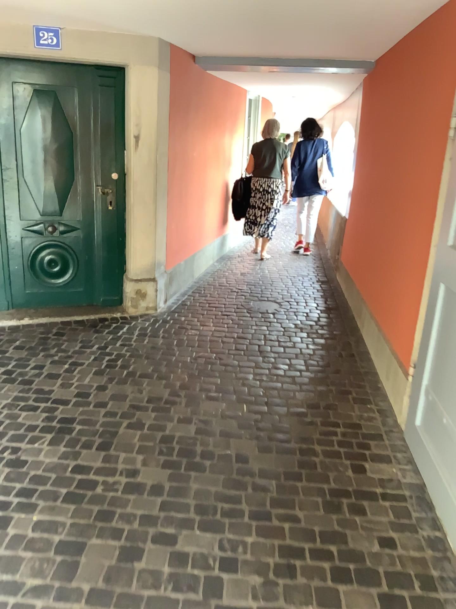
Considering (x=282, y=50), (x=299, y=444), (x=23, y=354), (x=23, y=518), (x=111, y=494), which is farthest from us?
(x=282, y=50)

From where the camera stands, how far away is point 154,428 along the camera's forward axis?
2.63 metres

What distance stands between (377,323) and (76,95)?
2.72 meters

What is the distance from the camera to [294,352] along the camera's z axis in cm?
361

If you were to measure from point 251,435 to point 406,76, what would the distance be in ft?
7.64

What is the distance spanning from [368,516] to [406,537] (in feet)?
0.53

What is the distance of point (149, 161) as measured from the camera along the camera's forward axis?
3967 mm

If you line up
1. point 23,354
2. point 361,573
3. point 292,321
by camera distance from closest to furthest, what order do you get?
point 361,573, point 23,354, point 292,321

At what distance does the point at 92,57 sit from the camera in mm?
3508

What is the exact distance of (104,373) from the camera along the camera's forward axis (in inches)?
125

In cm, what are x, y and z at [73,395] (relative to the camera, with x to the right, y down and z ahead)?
(-88, 55, 290)

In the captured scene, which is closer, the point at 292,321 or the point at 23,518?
the point at 23,518

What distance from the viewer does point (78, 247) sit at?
406cm

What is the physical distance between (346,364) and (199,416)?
1.21 meters

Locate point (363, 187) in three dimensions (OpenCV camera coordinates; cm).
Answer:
(114, -92, 424)

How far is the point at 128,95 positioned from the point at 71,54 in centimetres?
48

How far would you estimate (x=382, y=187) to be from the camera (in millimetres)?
3645

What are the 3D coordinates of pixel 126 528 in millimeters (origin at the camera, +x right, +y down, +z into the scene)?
(-390, 886, 1958)

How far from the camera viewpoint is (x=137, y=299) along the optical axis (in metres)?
4.14

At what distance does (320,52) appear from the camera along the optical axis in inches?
149

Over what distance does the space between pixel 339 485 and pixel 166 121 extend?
2924 mm

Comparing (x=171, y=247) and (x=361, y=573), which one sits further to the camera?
(x=171, y=247)

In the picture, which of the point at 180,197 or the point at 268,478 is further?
the point at 180,197
